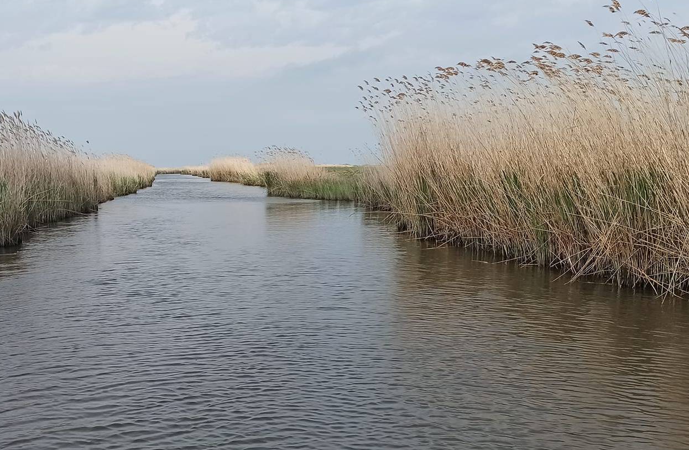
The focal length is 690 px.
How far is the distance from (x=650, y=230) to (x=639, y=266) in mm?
492

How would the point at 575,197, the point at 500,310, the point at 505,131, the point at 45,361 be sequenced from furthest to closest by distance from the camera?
the point at 505,131 → the point at 575,197 → the point at 500,310 → the point at 45,361

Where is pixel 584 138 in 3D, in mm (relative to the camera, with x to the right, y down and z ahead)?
(2341, -843, 6807)

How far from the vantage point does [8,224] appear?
385 inches

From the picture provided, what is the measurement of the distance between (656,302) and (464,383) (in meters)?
2.91

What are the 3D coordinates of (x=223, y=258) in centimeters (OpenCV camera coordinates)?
(-146, 40, 828)

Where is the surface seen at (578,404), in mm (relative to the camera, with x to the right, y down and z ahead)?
(1124, 867, 3350)

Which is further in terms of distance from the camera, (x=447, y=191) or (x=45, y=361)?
(x=447, y=191)

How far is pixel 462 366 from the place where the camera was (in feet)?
13.0

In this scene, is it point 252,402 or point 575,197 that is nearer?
point 252,402

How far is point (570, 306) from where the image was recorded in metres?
5.66

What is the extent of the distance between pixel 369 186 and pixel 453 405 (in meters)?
14.3

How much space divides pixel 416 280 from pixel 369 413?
12.5ft

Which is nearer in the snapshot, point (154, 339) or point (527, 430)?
point (527, 430)

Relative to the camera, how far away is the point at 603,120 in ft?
21.9

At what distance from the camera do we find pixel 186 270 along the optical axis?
7.27 m

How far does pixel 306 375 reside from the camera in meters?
3.71

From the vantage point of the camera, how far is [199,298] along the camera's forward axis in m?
5.78

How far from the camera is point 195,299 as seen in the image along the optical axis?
18.8 ft

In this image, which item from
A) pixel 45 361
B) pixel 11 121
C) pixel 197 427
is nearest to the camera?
pixel 197 427

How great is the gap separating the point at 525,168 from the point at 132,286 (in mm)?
4336

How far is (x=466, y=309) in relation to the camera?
5.52 metres

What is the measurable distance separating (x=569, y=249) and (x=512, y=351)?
315 centimetres
